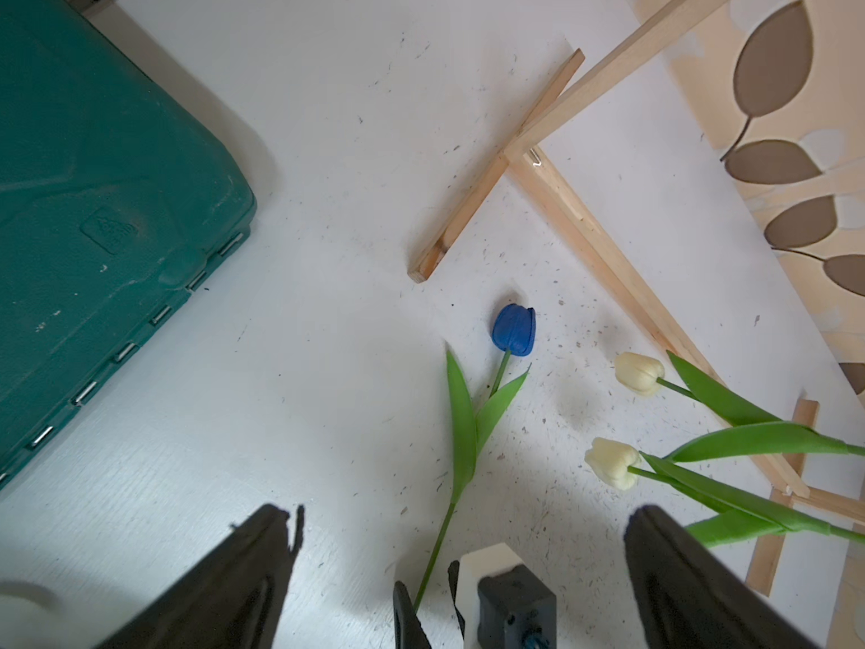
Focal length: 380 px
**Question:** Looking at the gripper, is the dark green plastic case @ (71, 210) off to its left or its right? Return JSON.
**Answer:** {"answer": "left"}

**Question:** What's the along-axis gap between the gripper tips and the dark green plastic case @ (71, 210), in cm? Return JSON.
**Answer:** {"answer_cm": 11.6}

